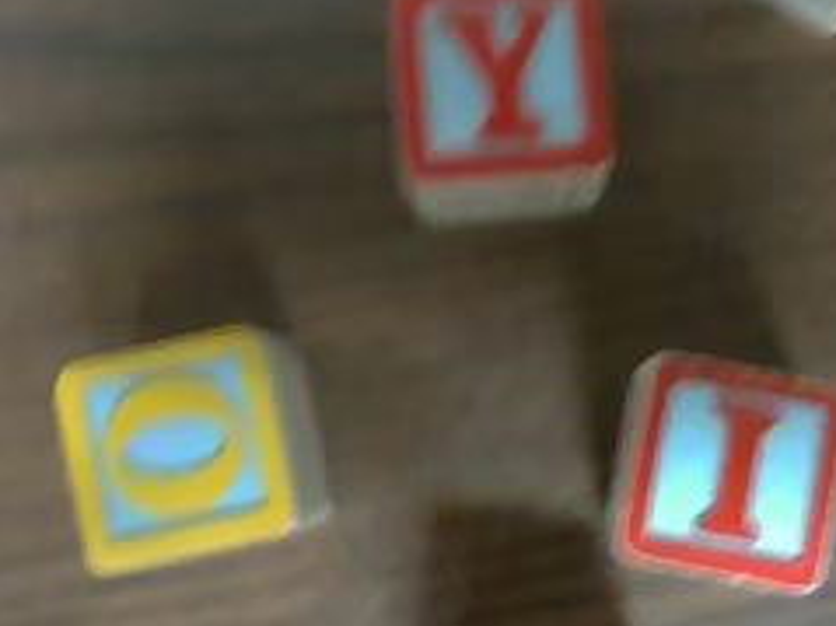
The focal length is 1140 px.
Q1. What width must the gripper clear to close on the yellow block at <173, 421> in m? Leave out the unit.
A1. 0.031

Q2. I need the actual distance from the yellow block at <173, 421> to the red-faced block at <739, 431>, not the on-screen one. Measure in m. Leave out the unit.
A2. 0.080

